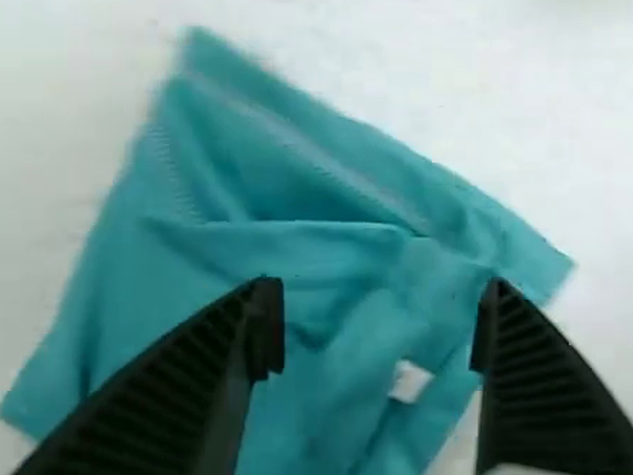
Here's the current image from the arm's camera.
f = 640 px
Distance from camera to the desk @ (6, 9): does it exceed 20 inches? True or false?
false
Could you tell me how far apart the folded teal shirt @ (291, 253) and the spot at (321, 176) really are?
The actual distance between the folded teal shirt @ (291, 253) and the spot at (321, 176) is close to 1.1 inches.
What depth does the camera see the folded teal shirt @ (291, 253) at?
The scene depth at the folded teal shirt @ (291, 253) is 8.4 inches.
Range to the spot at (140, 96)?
The camera sees the spot at (140, 96) at a depth of 9.0 inches.
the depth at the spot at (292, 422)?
The depth of the spot at (292, 422) is 8.8 inches.
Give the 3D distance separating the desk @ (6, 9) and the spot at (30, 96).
Going straight from the desk @ (6, 9) to the spot at (30, 96) covers 1.2 inches.
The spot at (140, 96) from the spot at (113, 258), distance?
A string stretched from the spot at (140, 96) to the spot at (113, 258) would measure 2.3 inches.
